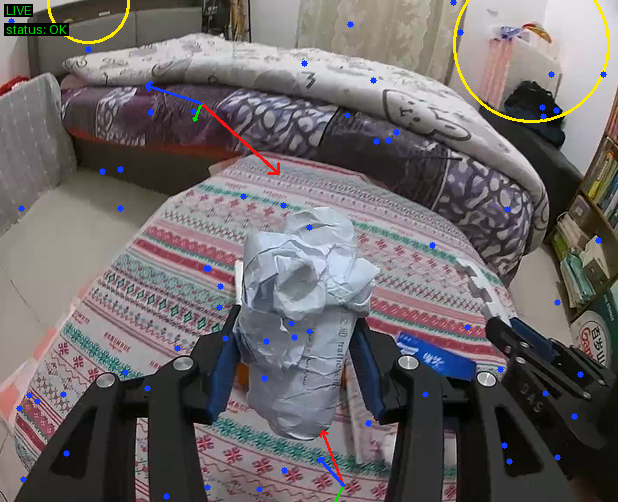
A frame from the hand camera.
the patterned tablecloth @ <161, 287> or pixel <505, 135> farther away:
pixel <505, 135>
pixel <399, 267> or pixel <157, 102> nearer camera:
pixel <399, 267>
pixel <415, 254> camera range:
0.384 metres
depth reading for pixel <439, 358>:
0.230 metres
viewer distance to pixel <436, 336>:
0.300 metres
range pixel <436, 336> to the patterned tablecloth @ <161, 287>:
0.343 metres
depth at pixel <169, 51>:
1.049 metres
